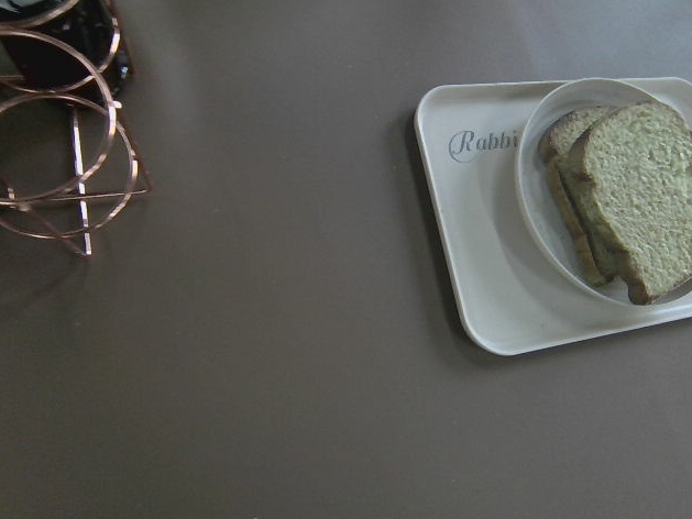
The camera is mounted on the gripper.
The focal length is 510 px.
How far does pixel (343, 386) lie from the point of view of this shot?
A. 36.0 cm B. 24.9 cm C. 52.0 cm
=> A
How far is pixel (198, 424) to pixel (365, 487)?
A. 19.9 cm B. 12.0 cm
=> B
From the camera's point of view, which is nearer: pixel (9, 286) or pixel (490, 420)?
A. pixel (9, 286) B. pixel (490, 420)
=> A
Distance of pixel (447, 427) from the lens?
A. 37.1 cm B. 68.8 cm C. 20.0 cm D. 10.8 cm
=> A
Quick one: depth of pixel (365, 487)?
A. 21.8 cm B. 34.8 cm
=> B
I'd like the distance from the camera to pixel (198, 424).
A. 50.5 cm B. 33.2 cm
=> B
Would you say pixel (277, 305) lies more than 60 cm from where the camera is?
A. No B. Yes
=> A
